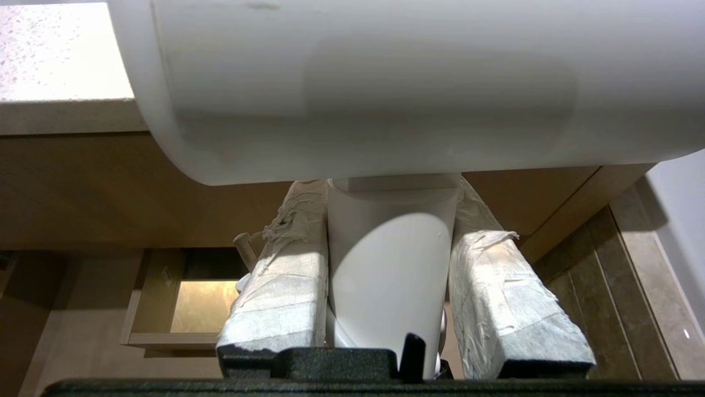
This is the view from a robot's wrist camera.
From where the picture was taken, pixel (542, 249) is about 515mm away.
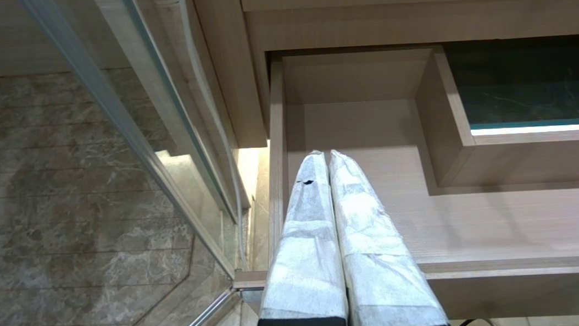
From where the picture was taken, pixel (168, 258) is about 666mm away.
